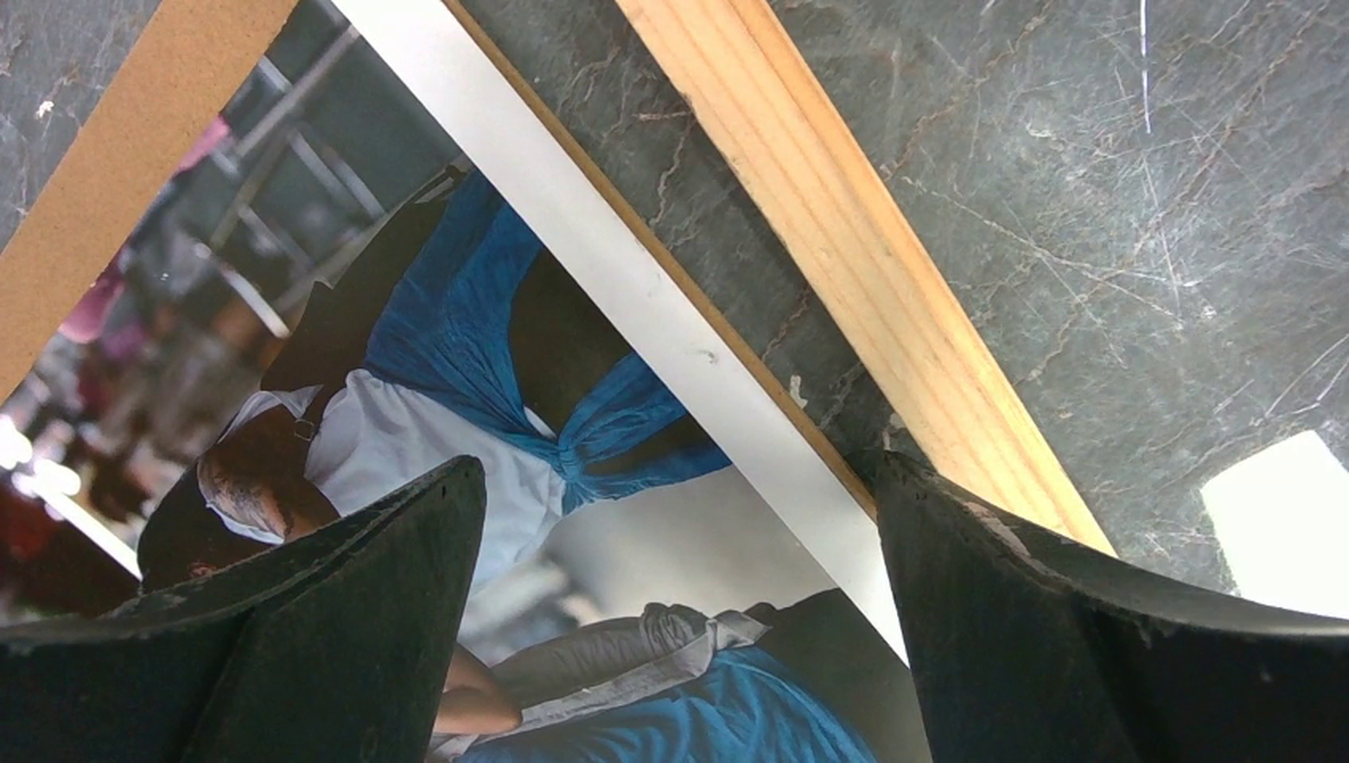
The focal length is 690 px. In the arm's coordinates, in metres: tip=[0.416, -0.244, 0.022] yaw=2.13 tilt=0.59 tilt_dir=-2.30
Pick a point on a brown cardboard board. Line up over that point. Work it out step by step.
Brown cardboard board: at (204, 40)
Spot straight below the gripper: (680, 460)
Gap right in the image ≈ -0.096 m
Gap up in the image ≈ 0.087 m
Image right, in the arm's axes = (cos(yaw), sin(yaw)) = (cos(2.13), sin(2.13)) = (-0.531, 0.848)
Image up, in the arm's axes = (-sin(yaw), cos(yaw)) = (-0.848, -0.531)
Move = gap right × image right + gap up × image up = -0.096 × (-0.531, 0.848) + 0.087 × (-0.848, -0.531) = (-0.023, -0.128) m
New position = tip + move = (0.416, -0.244) + (-0.023, -0.128) = (0.393, -0.372) m
Length of the move = √((-0.023)² + (-0.128)²) = 0.130 m
Already lined up (within 0.02 m)? 0.130 ≥ 0.02, so no
